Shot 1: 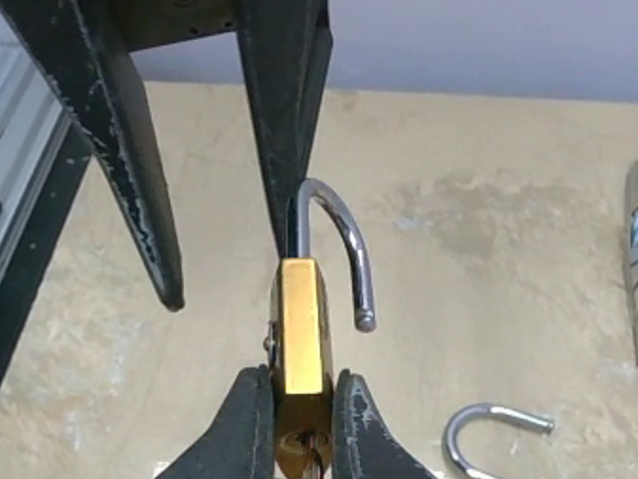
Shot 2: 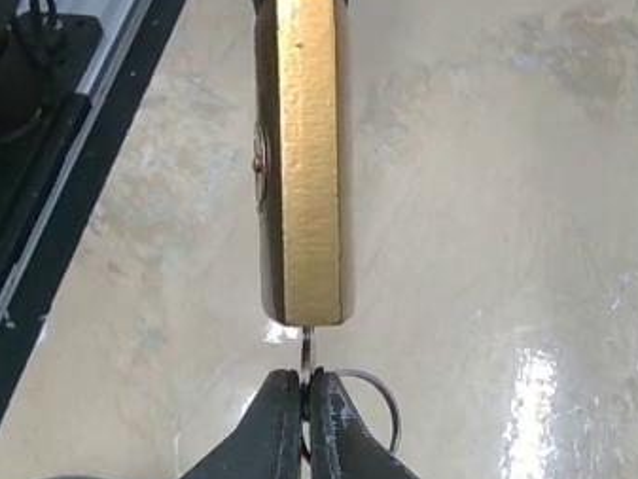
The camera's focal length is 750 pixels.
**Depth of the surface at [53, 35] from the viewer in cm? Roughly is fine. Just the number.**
54

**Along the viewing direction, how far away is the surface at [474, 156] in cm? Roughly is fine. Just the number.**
47

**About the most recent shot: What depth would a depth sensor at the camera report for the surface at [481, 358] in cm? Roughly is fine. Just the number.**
40

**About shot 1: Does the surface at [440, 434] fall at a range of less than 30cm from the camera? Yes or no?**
No.

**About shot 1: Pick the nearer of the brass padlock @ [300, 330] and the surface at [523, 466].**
brass padlock @ [300, 330]

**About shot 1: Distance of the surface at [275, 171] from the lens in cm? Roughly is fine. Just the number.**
17

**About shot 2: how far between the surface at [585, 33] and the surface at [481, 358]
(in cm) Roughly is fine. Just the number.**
25

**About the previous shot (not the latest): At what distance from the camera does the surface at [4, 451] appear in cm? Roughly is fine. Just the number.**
44

